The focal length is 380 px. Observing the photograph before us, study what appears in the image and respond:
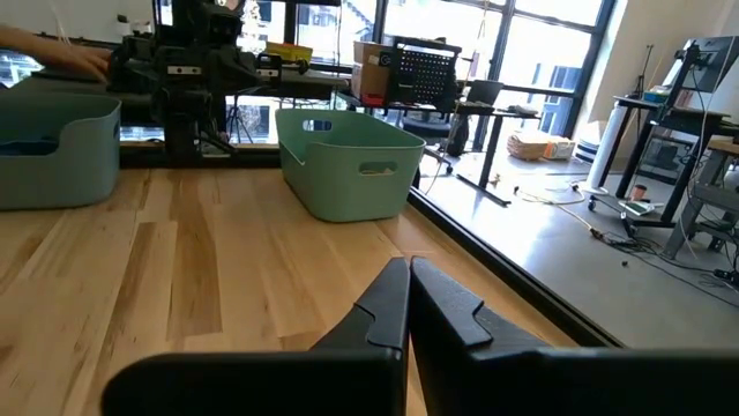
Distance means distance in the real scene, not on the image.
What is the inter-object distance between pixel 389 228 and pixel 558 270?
210.8 cm

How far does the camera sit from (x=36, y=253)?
1.267 ft

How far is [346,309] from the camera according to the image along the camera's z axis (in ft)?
1.22

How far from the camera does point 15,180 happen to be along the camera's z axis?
1.427ft

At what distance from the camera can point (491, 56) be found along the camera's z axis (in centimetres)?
423.0

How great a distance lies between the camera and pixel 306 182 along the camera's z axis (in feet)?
1.76

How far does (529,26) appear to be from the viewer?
4326mm

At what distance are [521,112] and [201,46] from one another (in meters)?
2.95

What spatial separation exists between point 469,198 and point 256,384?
3.38 meters

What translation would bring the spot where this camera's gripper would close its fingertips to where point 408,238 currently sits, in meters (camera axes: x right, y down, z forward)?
(0.034, 0.025, 0.424)

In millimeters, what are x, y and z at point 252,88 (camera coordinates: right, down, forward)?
(-167, -161, 503)

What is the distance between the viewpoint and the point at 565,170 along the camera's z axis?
15.006ft

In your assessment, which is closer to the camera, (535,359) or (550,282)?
(535,359)

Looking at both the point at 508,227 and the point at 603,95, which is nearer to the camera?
the point at 508,227

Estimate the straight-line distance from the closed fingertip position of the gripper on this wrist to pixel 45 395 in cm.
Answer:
29.0

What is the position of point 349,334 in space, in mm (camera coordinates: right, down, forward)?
(-5, 21, 62)

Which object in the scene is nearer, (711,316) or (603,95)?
(711,316)

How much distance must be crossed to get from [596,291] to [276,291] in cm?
226.0

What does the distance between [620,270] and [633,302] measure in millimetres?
374

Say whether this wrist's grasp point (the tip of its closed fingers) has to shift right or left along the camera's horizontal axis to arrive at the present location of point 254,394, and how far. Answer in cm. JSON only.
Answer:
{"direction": "left", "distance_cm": 2.2}

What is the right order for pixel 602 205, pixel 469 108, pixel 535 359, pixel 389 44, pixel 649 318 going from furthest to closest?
1. pixel 602 205
2. pixel 469 108
3. pixel 389 44
4. pixel 649 318
5. pixel 535 359

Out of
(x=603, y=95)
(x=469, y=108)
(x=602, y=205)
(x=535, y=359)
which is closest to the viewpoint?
(x=535, y=359)

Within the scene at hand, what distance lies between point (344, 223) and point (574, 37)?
17.301 feet

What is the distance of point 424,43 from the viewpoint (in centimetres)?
241.5

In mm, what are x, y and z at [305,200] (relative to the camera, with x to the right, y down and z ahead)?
(-108, -11, 568)

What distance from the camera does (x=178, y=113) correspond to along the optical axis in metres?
0.64

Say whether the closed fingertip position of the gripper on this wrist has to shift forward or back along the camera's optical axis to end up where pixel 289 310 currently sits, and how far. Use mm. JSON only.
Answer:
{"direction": "forward", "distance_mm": 251}
